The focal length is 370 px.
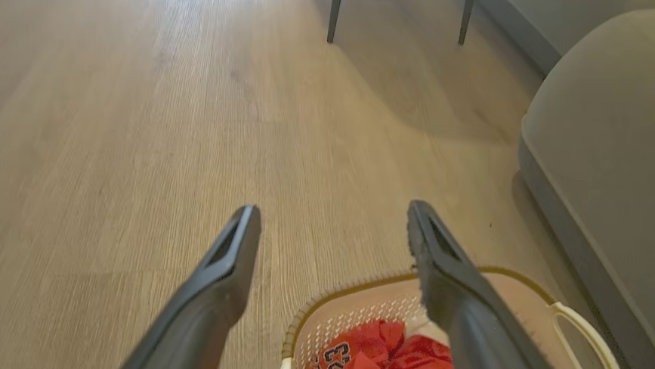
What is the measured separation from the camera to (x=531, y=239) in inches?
24.72

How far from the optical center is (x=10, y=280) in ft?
1.686

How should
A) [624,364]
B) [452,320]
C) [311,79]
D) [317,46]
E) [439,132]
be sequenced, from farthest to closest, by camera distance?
[317,46], [311,79], [439,132], [624,364], [452,320]

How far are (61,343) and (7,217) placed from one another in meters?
0.243

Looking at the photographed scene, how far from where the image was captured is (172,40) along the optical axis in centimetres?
92.1

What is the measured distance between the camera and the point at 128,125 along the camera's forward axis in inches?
28.34

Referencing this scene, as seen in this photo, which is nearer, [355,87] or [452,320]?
[452,320]

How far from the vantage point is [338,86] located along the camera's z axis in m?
0.860

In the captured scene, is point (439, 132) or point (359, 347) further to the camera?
point (439, 132)

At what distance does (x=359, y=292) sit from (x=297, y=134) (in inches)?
16.80

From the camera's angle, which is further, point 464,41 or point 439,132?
point 464,41

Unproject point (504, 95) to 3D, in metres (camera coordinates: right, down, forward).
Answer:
(0.446, -0.225, 0.899)

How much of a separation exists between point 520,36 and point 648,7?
367 millimetres

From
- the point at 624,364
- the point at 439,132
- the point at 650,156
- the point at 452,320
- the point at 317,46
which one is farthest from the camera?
the point at 317,46

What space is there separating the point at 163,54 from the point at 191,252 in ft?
1.817

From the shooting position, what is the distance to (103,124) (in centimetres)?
71.6

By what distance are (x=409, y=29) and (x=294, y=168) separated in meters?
0.651

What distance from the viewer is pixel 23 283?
51.4cm

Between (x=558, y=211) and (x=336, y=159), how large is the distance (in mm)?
383

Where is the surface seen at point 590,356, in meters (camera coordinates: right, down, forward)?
(0.269, 0.177, 0.367)

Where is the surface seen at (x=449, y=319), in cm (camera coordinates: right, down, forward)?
(2.6, 2.8, 7.8)

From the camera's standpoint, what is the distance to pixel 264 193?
644 millimetres

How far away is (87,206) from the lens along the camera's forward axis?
599mm
